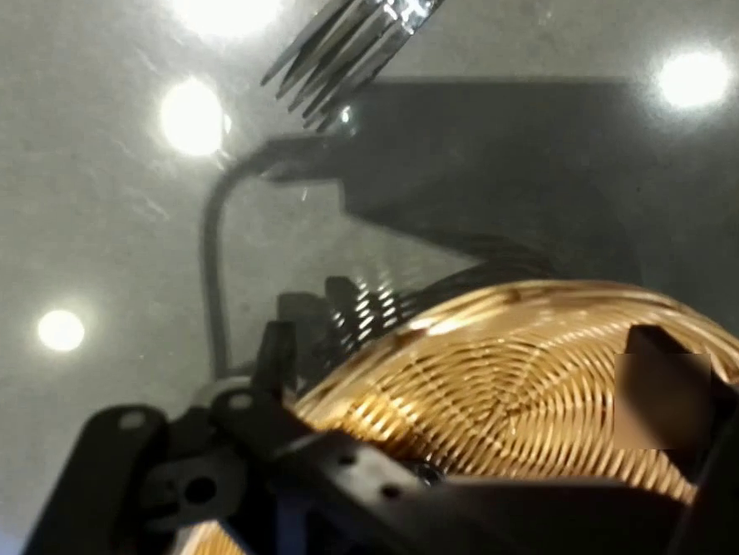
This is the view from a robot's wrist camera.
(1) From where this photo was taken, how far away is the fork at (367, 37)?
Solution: 19.7 centimeters.
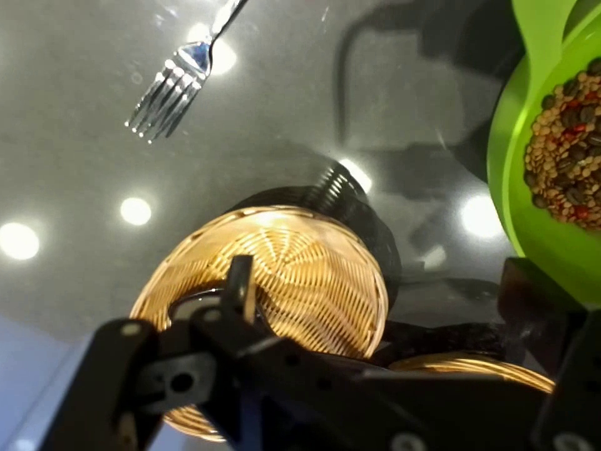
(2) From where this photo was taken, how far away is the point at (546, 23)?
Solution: 19.5 centimeters.
